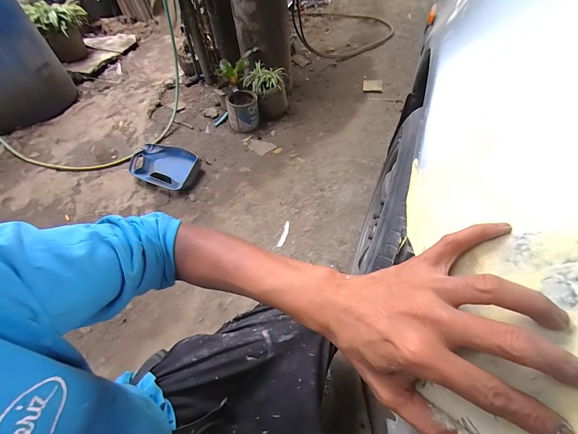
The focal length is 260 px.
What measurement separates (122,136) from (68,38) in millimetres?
1151

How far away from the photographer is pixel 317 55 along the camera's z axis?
1.804 metres

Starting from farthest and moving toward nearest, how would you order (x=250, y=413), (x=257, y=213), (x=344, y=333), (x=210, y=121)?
(x=210, y=121), (x=257, y=213), (x=250, y=413), (x=344, y=333)

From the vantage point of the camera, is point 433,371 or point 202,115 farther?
point 202,115

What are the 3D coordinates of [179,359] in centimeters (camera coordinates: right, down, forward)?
(-20.6, 26.8, 49.4)

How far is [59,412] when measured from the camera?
23.1 centimetres

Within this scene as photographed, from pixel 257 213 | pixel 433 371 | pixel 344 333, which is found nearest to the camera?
pixel 433 371

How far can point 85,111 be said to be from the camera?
1551mm

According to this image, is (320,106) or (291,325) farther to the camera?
(320,106)

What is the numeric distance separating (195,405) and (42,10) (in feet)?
8.625

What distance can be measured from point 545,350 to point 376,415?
2.244 feet

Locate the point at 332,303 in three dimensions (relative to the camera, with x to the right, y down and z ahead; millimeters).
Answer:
(35, 70, 212)

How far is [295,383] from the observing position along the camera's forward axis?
0.467 meters

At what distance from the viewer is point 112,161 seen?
1270 mm

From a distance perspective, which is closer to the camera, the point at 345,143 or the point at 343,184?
the point at 343,184

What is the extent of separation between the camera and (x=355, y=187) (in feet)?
3.704

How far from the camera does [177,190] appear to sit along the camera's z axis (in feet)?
3.755

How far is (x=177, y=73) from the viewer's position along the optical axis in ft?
5.799

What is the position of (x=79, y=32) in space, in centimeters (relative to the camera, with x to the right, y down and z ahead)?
(-153.3, -134.6, 191.8)

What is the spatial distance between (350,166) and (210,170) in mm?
651

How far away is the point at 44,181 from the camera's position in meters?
1.205

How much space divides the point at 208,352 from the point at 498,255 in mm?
485

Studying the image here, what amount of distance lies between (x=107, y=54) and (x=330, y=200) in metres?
2.333
